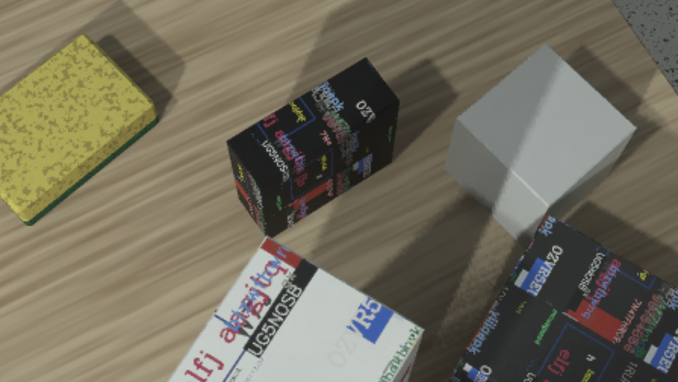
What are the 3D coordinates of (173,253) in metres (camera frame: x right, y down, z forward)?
(-0.087, 0.033, 0.563)

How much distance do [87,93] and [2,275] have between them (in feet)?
0.345

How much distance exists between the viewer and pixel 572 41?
2.013 ft

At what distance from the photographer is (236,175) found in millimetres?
535

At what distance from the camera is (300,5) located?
62.1 centimetres

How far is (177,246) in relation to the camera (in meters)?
0.565

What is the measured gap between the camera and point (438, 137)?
1.936 feet

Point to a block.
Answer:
(536, 144)

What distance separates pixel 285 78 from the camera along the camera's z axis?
0.603 meters

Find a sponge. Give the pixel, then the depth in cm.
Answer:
[55,129], 56.3 cm

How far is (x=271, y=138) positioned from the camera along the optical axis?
0.506 m

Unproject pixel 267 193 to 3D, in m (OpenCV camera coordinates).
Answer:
(-0.034, 0.001, 0.509)

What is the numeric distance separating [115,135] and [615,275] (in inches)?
10.45

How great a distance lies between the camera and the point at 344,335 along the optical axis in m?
0.357
